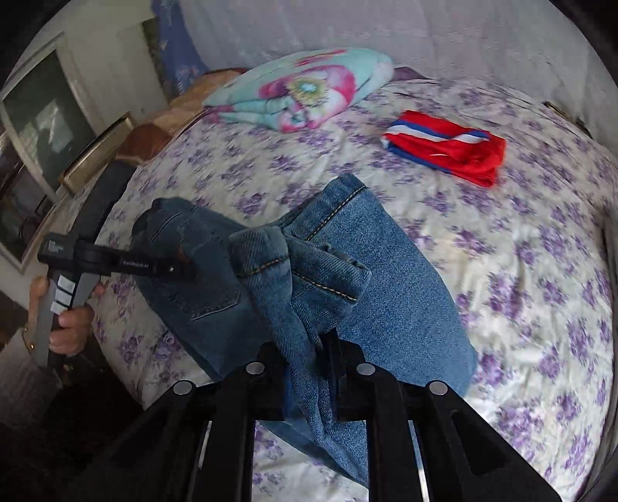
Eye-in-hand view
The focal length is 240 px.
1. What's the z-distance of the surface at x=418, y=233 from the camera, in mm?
271
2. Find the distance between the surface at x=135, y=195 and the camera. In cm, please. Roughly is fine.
44
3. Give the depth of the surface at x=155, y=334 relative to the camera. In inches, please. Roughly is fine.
10
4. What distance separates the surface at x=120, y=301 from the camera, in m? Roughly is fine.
0.27
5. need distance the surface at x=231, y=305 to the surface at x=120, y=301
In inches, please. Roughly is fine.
8
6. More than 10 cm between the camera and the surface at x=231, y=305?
Yes.
